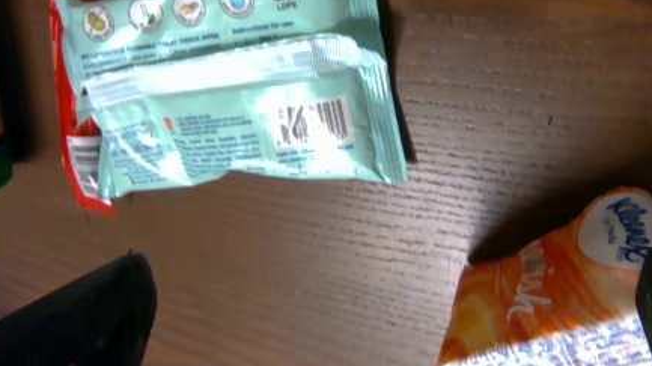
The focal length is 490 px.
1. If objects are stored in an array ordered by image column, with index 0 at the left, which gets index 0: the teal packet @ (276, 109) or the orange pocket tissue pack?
The teal packet
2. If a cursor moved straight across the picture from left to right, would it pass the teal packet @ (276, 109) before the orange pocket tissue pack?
Yes
